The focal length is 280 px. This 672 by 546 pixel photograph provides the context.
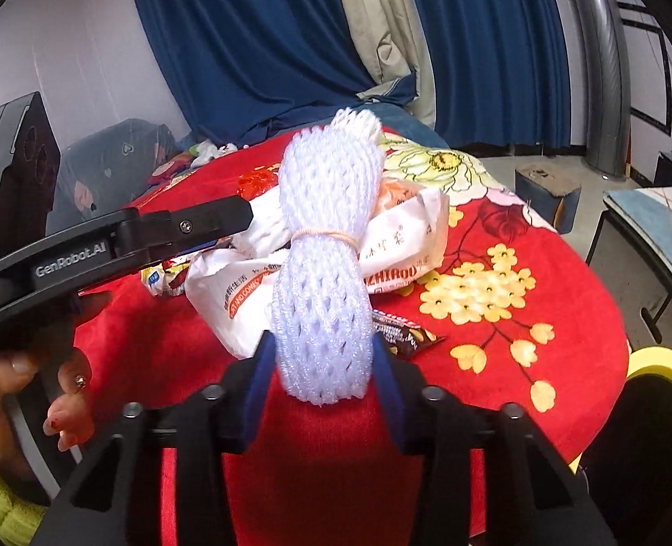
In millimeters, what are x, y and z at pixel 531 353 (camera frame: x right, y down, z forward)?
(110, 45, 123)

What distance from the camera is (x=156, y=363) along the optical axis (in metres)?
0.177

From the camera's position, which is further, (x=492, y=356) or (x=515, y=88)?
(x=515, y=88)

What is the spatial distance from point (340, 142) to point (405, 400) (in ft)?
0.458

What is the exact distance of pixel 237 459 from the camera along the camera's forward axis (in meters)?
0.116

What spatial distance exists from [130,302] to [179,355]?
0.121m

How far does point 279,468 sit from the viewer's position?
4.36 inches

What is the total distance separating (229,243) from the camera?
16.0 centimetres

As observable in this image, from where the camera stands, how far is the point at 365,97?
130.0 centimetres

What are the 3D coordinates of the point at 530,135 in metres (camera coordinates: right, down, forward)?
(1.401, -0.965, 1.442)

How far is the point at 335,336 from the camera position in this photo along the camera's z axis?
0.104 metres

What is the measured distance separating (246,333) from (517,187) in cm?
132.8

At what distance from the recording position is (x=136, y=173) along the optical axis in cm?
121.8

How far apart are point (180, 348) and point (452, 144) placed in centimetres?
190.0

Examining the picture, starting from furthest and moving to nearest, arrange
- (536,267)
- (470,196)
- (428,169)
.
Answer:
(428,169) → (470,196) → (536,267)

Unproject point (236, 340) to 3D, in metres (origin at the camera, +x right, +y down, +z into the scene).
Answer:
(-0.053, 0.037, 0.141)

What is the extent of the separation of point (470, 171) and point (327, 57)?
1.495 m

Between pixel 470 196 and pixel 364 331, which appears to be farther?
pixel 470 196

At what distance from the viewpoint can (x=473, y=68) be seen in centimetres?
120.5

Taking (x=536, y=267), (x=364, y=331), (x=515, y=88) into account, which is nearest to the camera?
(x=364, y=331)

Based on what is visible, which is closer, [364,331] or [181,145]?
[364,331]

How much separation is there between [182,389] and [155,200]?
529 millimetres

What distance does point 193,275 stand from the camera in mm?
150
